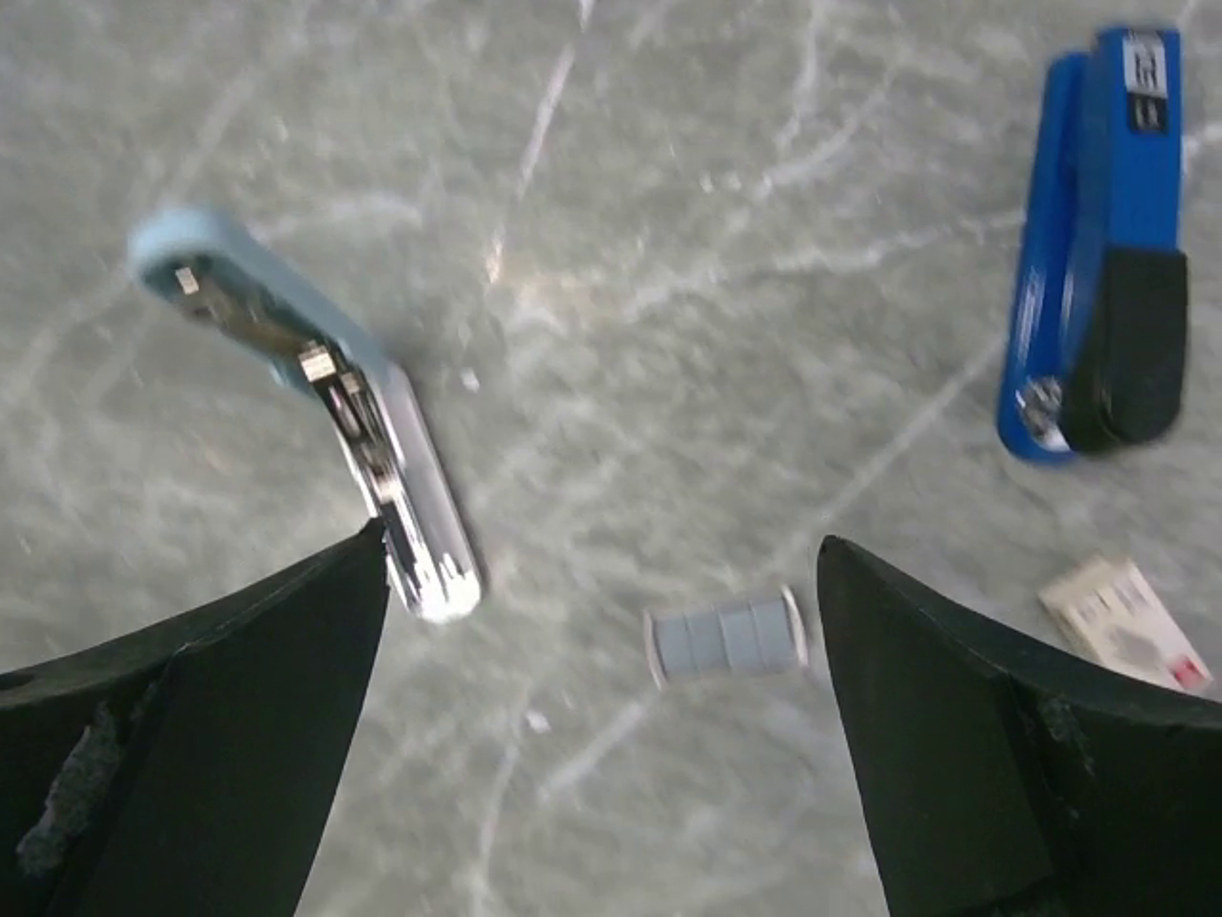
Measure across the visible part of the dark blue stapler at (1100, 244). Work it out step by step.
Actual size ≈ 5.8 cm
Edge pixels: (1021, 237), (1185, 253)
Size in pixels = sqrt((1185 - 1021)^2 + (253 - 237)^2) = 165 px
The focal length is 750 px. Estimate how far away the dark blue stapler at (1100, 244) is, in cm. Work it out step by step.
Distance = focal length * actual size / size in pixels = 750 * 5.8 / 165 = 26.4 cm
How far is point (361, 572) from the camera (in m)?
0.134
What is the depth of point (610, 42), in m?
0.293
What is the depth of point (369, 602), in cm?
13.9
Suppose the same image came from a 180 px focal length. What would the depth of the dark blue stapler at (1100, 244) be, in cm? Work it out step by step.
Distance = focal length * actual size / size in pixels = 180 * 5.8 / 165 = 6.3 cm
